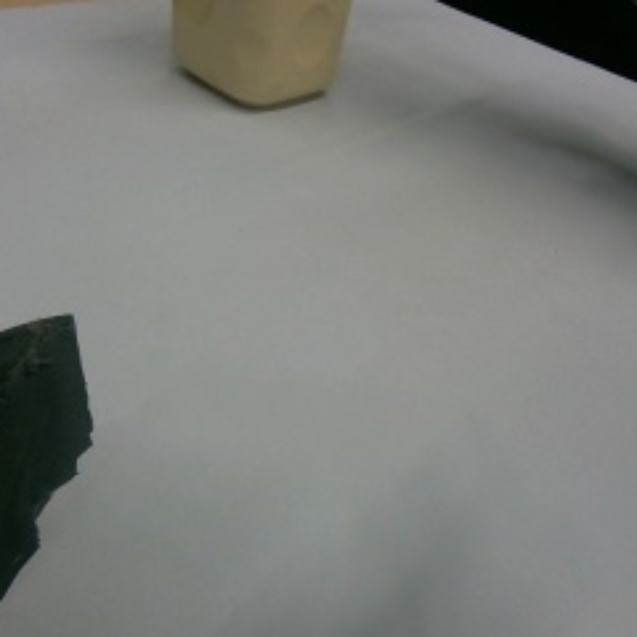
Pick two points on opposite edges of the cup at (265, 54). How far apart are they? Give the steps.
Actual size ≈ 9.9 cm
Edges: (173, 54), (341, 54)
Size in the image = 341 − 173 = 168 px
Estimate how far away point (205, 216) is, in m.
0.25
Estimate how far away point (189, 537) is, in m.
0.15
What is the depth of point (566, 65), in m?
0.53
